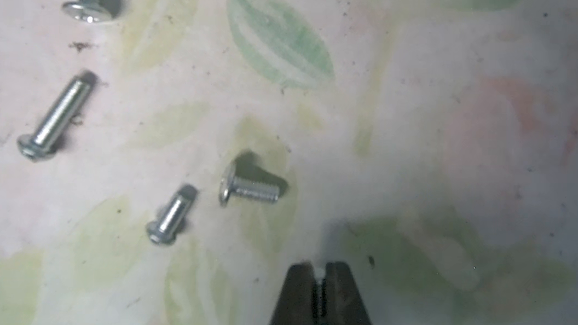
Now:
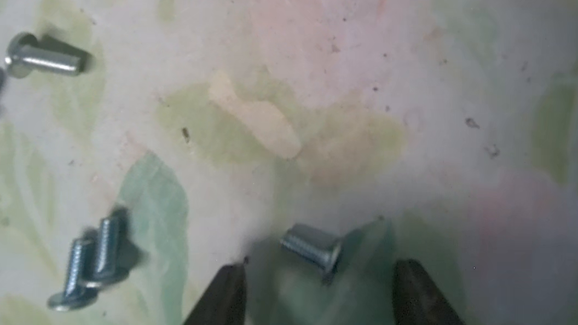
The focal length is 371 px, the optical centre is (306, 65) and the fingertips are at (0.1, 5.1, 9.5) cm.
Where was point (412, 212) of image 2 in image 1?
out of view
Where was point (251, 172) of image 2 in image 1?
[431, 300]
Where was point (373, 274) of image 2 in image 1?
out of view
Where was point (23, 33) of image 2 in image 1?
[230, 163]
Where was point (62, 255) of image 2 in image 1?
out of view
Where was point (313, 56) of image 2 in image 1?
[498, 201]
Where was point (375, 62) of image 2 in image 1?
[553, 211]
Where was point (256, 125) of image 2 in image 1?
[439, 259]
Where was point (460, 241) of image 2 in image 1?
out of view
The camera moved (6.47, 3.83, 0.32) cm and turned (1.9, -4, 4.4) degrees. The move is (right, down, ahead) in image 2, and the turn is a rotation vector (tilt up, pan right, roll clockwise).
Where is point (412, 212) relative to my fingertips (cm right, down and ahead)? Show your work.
Match in image 1: out of view, so can't triangulate
Depth by eye ≈ 9.8 cm
Right of the camera ≈ 2.8 cm
Down from the camera ≈ 3.6 cm
Offset = (right, down, depth) - fingertips = (2.8, 3.6, 9.8) - (0.1, 5.1, 9.5) = (2.7, -1.5, 0.3) cm
Between the fingers? maybe
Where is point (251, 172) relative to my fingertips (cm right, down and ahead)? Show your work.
Match in image 1: (431, 300)
Lens distortion: small
Without the rotation = (431, 300) rotated by (-1.9, 4, -4.4) degrees = (483, 313)
Shift in x = 483 - 251 = 232 px
Pixels from centre = 483 - 306 = 177 px
Depth = (focal length * move right - pixels from centre * move ahead) / shift = (371 * 6.47 - 177 * 0.32) / 232 = (2400.37 - 56.64) / 232 = 2343.73 / 232 = 10.1 cm
Right of the camera ≈ -1.5 cm
Down from the camera ≈ 2.7 cm
Offset = (right, down, depth) - fingertips = (-1.5, 2.7, 10.1) - (0.1, 5.1, 9.5) = (-1.6, -2.4, 0.6) cm
Between the fingers? no
